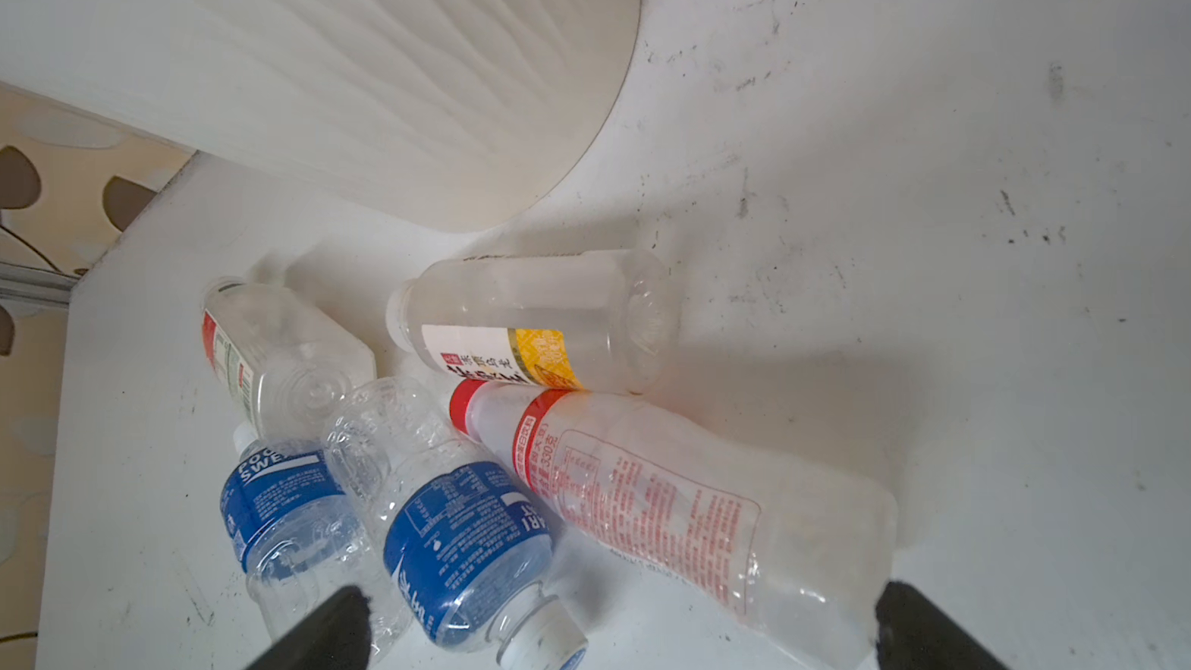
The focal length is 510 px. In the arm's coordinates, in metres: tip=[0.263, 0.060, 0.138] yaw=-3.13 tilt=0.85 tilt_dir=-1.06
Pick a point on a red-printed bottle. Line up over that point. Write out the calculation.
Red-printed bottle: at (776, 531)
Spot straight below the gripper: (726, 557)
Gap right in the image ≈ 0.015 m
Gap up in the image ≈ 0.008 m
Image right, in the arm's axes = (cos(yaw), sin(yaw)) = (cos(-3.13), sin(-3.13)) = (-1.000, -0.012)
Image up, in the arm's axes = (-sin(yaw), cos(yaw)) = (0.012, -1.000)
Move = gap right · image right + gap up · image up = 0.015 · (-1.000, -0.012) + 0.008 · (0.012, -1.000) = (-0.015, -0.008) m
Goal = tip + move = (0.263, 0.060) + (-0.015, -0.008) = (0.248, 0.052) m
Length of the move = √((-0.015)² + (-0.008)²) = 0.017 m
Lined up before the move (within 0.02 m)? 0.017 < 0.02, so yes
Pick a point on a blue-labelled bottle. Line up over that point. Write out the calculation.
Blue-labelled bottle: at (457, 531)
Spot straight below the gripper: (726, 557)
Gap right in the image ≈ -0.117 m
Gap up in the image ≈ 0.000 m
Image right, in the arm's axes = (cos(yaw), sin(yaw)) = (cos(-3.13), sin(-3.13)) = (-1.000, -0.012)
Image up, in the arm's axes = (-sin(yaw), cos(yaw)) = (0.012, -1.000)
Move = gap right · image right + gap up · image up = -0.117 · (-1.000, -0.012) + 0.000 · (0.012, -1.000) = (0.117, 0.001) m
Goal = tip + move = (0.263, 0.060) + (0.117, 0.001) = (0.380, 0.061) m
Length of the move = √(0.117² + 0.001²) = 0.117 m
Lined up before the move (within 0.02 m)? 0.117 ≥ 0.02, so no
